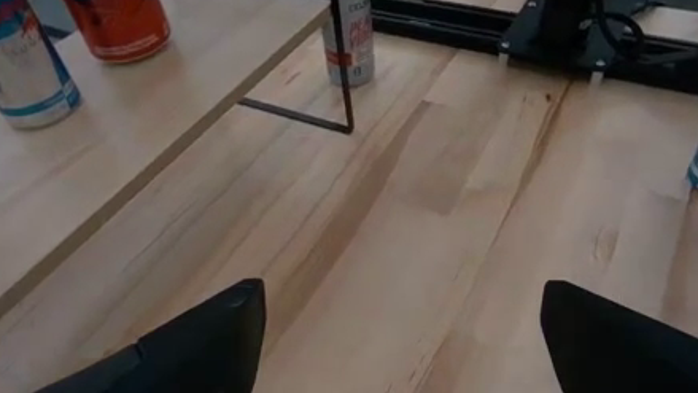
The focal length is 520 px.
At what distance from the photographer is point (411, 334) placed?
38.5 cm

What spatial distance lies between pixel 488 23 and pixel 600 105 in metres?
0.193

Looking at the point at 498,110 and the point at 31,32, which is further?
the point at 498,110

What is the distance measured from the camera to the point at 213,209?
50.2 cm

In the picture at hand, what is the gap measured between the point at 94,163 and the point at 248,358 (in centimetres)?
28.2

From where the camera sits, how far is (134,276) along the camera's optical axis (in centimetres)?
45.3

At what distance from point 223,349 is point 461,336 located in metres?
0.326

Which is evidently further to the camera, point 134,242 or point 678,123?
point 678,123

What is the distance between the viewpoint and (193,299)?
0.428 metres

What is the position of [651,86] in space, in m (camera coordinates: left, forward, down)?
(-0.336, 0.565, -0.122)

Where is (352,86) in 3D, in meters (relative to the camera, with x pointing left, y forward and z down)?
(-0.004, 0.618, -0.130)

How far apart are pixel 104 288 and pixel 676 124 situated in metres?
0.575

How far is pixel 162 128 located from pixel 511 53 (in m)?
0.421

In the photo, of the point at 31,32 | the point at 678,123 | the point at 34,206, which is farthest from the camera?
the point at 678,123

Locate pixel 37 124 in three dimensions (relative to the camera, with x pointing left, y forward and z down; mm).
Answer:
(216, 360, -49)

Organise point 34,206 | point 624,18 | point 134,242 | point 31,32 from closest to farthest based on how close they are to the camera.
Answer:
point 34,206 → point 31,32 → point 134,242 → point 624,18

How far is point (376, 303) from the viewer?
0.408 meters

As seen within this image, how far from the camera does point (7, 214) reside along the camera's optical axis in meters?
0.306

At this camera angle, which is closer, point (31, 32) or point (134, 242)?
point (31, 32)

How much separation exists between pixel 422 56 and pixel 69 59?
39.8 cm

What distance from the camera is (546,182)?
18.93 inches

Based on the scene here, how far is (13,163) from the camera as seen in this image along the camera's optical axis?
1.115 ft

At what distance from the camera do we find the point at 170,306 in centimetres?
42.6
